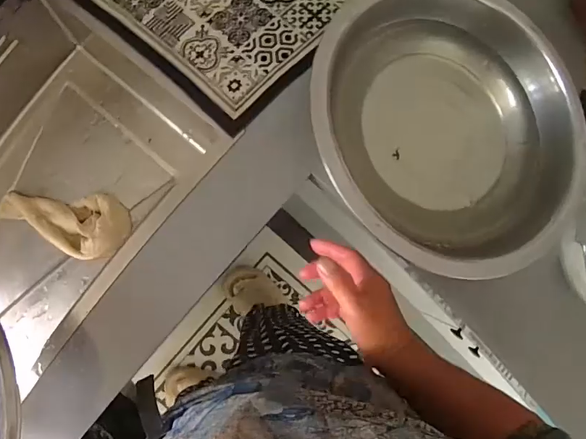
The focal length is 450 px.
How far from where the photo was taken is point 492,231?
0.516m

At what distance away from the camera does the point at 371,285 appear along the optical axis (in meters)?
0.417

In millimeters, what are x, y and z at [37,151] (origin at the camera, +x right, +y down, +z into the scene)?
(-433, -130, 675)

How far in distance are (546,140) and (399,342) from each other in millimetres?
333

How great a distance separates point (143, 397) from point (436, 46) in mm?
548

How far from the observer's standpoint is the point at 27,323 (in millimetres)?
667

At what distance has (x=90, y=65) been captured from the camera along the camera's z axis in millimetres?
685

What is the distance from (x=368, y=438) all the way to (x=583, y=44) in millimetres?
693

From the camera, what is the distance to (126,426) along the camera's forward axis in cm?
54.3

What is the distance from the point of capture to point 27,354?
658 millimetres

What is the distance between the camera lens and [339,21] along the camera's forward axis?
0.439 m

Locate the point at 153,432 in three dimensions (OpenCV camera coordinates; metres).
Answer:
(-0.144, 0.220, 0.411)

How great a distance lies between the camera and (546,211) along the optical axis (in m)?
0.482

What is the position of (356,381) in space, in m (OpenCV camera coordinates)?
(0.061, 0.148, 0.393)

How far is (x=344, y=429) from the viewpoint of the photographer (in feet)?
0.846

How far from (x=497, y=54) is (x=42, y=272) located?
797mm
